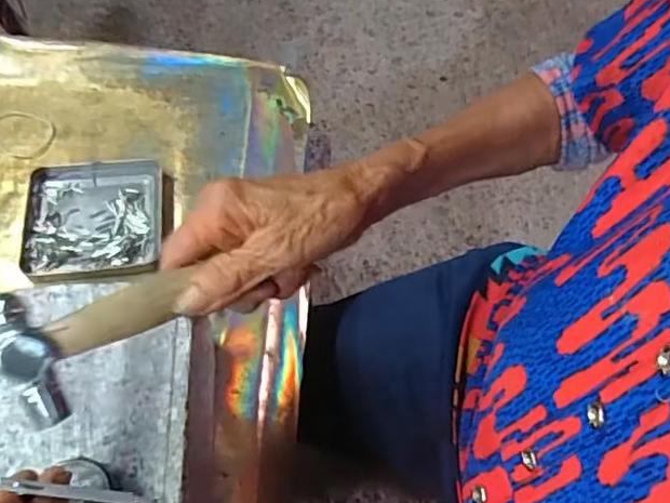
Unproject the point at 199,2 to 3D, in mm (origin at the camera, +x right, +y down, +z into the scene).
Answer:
(-315, -589, 1497)

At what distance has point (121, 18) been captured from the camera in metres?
1.45

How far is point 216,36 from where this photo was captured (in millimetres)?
1439

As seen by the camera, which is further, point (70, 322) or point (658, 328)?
point (70, 322)

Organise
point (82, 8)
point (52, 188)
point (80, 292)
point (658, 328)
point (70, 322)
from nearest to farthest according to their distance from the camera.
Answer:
point (658, 328) → point (70, 322) → point (80, 292) → point (52, 188) → point (82, 8)

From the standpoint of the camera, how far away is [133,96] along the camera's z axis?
0.56m

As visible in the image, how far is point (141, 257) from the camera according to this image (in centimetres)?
47.2

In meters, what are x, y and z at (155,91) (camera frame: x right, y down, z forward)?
(-0.156, -0.141, 0.559)

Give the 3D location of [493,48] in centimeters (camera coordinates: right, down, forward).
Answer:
(36.8, -47.0, 138.5)

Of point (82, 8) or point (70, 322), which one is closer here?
point (70, 322)

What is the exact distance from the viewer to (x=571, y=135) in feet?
1.27

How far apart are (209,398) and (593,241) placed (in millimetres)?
263

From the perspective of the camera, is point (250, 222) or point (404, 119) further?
point (404, 119)

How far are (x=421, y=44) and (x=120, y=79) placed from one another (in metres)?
0.96

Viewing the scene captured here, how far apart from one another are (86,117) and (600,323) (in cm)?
45.7

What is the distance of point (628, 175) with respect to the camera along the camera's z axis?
0.28 meters

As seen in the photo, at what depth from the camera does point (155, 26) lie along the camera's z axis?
1.47 metres

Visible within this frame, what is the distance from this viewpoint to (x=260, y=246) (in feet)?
0.97

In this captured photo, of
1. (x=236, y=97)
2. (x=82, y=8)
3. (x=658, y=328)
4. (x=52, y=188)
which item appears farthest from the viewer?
(x=82, y=8)

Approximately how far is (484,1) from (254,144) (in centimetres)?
115.5

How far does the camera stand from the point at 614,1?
1.46 m

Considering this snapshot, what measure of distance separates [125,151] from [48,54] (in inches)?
5.06

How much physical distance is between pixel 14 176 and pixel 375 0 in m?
1.15
